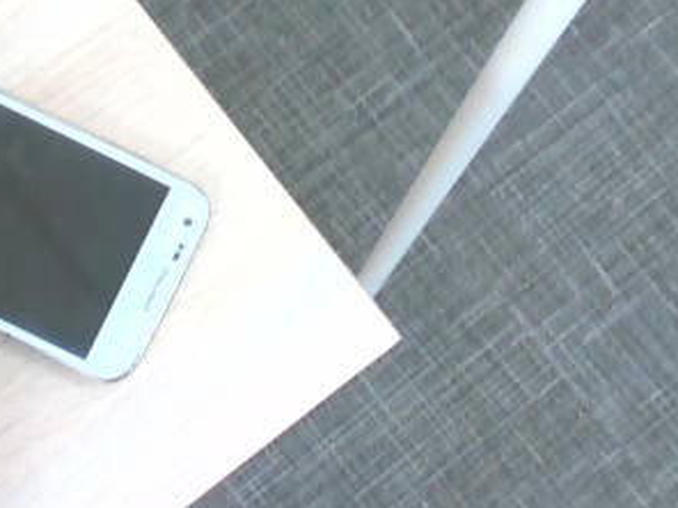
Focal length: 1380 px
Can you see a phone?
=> Yes.
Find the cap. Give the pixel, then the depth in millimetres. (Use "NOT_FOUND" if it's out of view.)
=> NOT_FOUND
